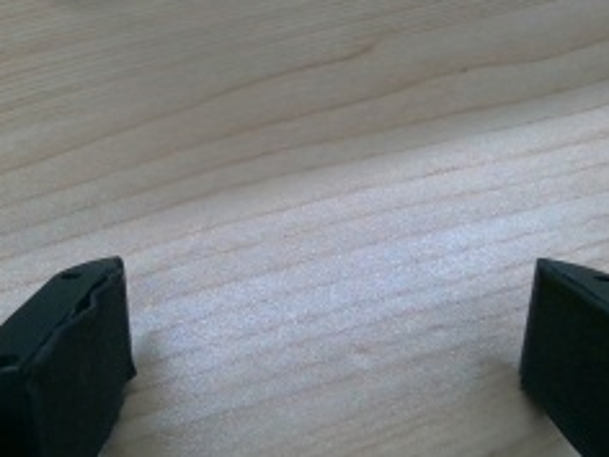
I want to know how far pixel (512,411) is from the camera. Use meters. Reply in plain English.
About 0.102 m.
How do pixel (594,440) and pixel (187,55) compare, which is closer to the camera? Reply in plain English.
I'd say pixel (594,440).
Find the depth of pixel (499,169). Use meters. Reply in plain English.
Close to 0.132 m.
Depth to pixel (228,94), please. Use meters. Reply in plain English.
0.141 m, roughly.
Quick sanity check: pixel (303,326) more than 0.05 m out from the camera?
Yes
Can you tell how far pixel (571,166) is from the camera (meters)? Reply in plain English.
It's about 0.133 m away.
